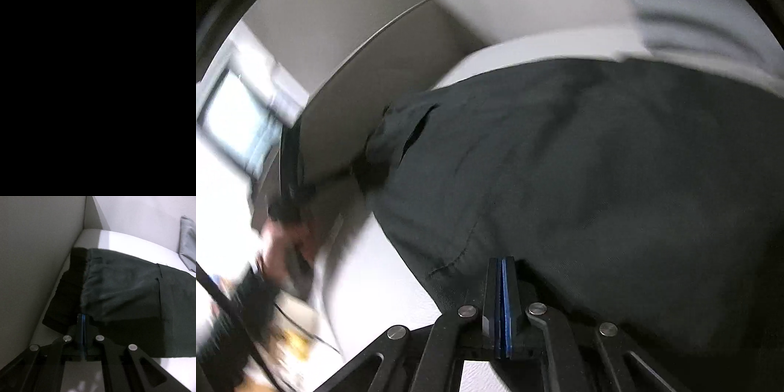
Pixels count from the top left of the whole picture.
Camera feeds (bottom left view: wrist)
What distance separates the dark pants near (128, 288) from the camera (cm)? I'd estimate 18.4cm.
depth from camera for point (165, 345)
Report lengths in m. Looks like 0.136m.
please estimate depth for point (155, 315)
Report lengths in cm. 16.6cm or so.
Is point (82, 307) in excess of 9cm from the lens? yes
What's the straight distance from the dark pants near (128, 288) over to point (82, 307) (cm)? Best guess: 8.8cm.
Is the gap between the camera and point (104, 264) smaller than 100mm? no
